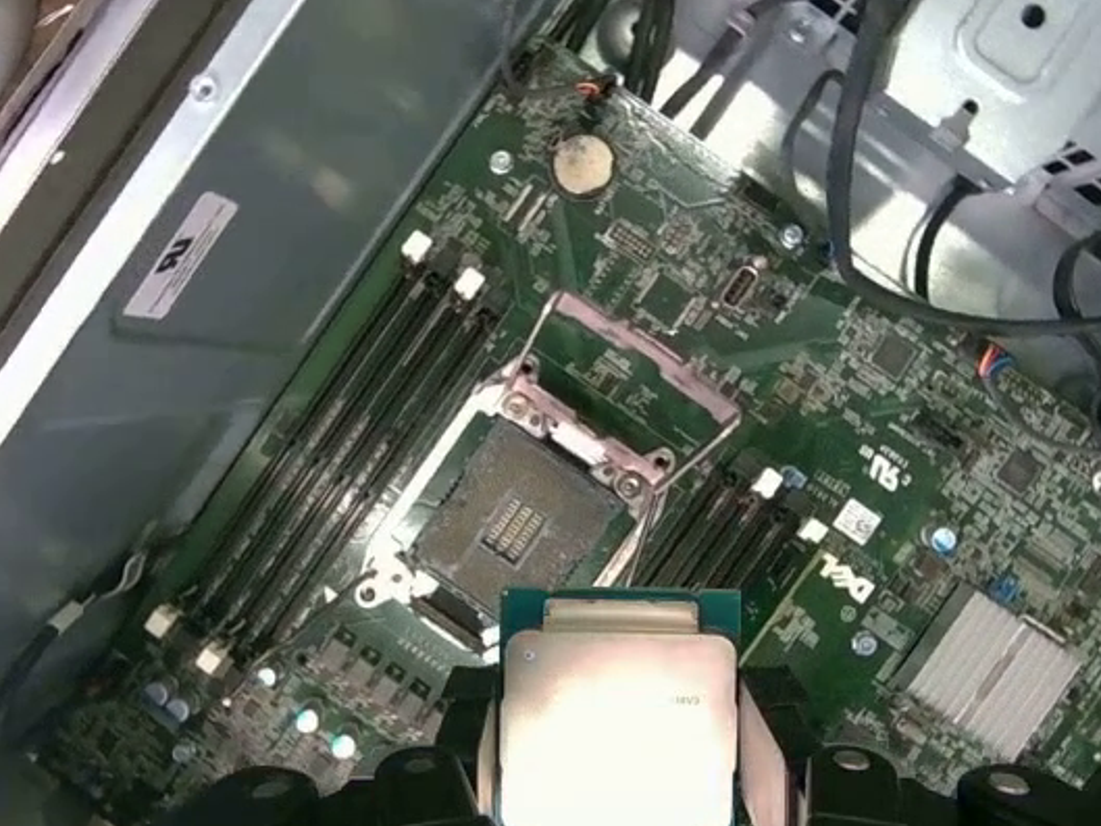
farther from camera: the cpu or the silver heatsink? Answer: silver heatsink
For my lab report, what is the width of the coin battery, in mm? Roughly is fine. Digits only. Answer: 20
Along the viewing direction, how far away is the square black-framed socket, in mm? Roughly is fine. Digits only. Answer: 279
